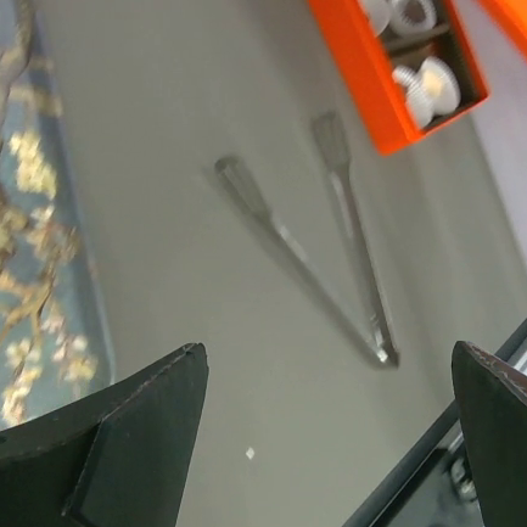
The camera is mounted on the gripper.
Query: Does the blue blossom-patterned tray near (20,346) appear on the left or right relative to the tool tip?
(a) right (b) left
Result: b
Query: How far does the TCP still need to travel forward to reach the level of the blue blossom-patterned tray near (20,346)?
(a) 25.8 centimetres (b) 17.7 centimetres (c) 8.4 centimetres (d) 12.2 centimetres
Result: c
